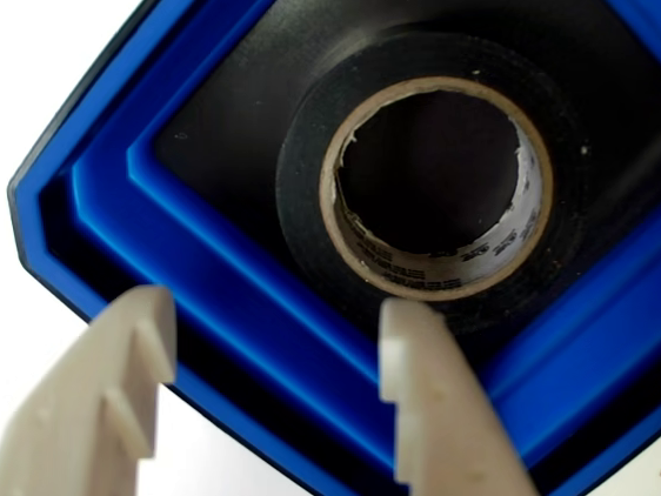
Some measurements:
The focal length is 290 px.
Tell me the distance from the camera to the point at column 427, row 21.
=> ~113 mm
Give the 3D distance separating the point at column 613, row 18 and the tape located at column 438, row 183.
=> ~91 mm
